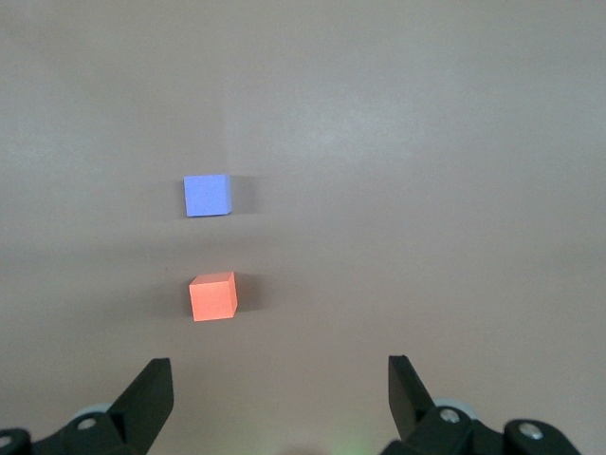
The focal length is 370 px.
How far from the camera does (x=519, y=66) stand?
2.000ft

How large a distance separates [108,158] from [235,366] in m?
0.42

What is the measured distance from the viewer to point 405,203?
634mm

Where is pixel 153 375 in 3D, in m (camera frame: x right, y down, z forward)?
(-0.054, 0.054, 0.132)

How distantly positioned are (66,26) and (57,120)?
0.14 metres

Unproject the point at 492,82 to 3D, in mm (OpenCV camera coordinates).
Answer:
(319, -244, 611)

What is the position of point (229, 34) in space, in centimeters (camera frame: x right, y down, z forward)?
(-11.6, -30.7, 58.3)

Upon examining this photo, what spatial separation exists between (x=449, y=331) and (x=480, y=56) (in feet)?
1.57

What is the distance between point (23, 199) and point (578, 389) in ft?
3.49

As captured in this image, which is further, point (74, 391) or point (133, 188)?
point (74, 391)

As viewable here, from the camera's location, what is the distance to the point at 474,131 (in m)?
0.62

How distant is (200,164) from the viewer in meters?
0.61

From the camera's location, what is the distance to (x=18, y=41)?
570mm

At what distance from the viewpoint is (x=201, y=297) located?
1.897 ft

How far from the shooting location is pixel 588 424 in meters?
0.71

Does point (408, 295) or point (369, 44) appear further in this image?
point (408, 295)

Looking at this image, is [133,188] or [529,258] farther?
[529,258]

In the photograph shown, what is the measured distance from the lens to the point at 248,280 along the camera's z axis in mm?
641

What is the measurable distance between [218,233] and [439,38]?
0.49 meters

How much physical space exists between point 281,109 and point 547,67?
454mm

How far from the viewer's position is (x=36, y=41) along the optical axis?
57.1cm
